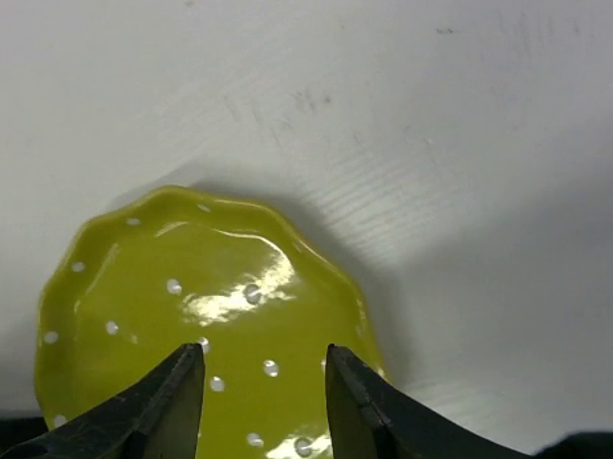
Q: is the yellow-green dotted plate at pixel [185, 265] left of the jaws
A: Yes.
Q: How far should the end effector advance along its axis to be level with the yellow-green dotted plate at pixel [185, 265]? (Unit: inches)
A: 3.8
